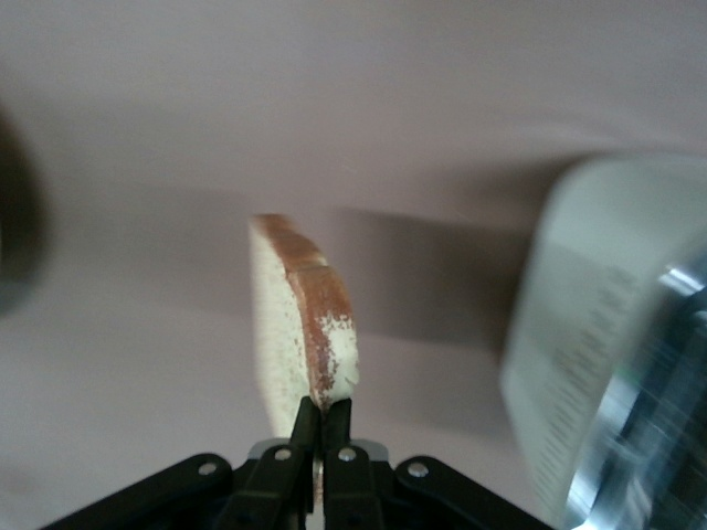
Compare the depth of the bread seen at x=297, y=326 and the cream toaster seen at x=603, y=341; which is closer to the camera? Going with the bread.
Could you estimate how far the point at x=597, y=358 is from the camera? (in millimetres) The depth is 212mm.
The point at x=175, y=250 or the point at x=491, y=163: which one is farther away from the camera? That's the point at x=175, y=250.
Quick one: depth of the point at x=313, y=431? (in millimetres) Roughly 135mm.
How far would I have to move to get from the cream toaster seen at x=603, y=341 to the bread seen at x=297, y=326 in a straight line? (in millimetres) That's roughly 152mm.
